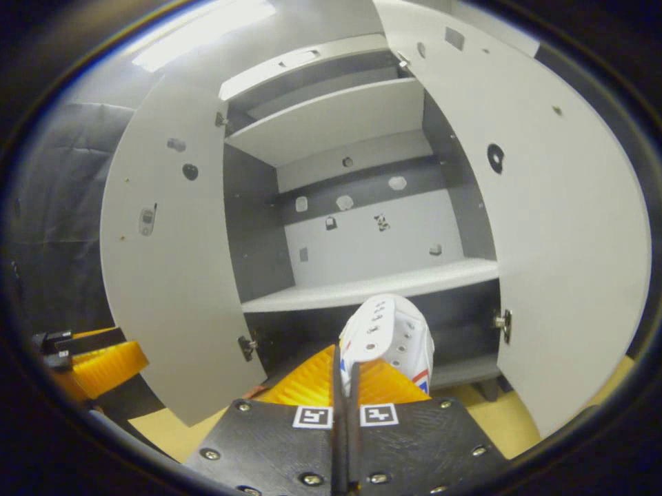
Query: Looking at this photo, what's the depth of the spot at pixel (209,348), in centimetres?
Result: 29.0 cm
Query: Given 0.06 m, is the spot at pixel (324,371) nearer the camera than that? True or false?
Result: False
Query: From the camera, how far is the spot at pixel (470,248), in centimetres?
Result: 43.8 cm
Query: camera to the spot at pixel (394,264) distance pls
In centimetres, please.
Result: 57.7 cm
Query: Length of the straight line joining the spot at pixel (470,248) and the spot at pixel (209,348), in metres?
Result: 0.576 m
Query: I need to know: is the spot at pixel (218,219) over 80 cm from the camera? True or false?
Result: False
